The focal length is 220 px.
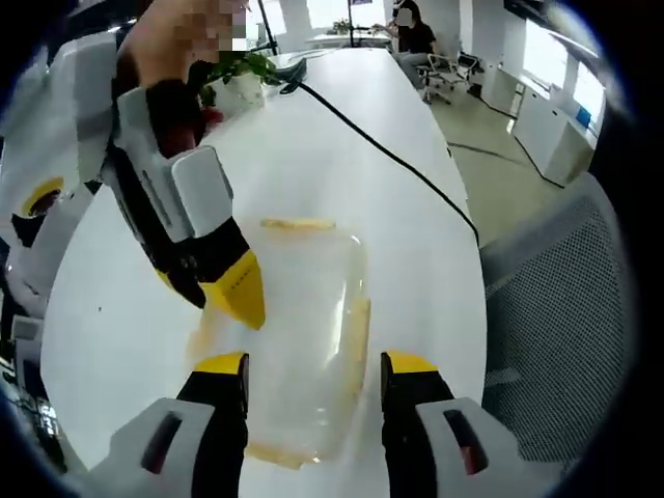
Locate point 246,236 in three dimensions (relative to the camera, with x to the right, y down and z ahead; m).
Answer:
(-0.104, -0.019, 0.276)

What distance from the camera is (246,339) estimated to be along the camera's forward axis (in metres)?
0.207

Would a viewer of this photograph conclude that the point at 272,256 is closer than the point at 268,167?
Yes

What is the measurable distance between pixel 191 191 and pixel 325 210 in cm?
22.1

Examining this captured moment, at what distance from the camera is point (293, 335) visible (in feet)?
0.674

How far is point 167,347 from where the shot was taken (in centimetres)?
20.7

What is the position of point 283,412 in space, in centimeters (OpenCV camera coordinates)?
(-4.0, 15.4, 16.6)

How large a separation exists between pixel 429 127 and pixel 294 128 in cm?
28.4

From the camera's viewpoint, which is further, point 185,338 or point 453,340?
point 185,338

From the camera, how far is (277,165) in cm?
34.3

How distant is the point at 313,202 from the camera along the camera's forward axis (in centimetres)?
28.9

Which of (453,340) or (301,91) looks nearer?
(453,340)

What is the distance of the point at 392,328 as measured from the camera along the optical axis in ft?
0.647

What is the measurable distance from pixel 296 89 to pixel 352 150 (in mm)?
417

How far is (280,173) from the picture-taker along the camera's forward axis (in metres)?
0.329

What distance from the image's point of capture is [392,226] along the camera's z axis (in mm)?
256

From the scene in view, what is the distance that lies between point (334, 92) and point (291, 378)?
0.643m

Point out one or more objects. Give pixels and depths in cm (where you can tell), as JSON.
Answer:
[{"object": "grey mesh chair", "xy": [560, 311]}, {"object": "white table", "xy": [415, 259], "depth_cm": 23.0}, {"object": "plant", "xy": [233, 74], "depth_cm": 39.2}, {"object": "black cable", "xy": [391, 156]}, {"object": "clear plastic container", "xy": [302, 323]}]
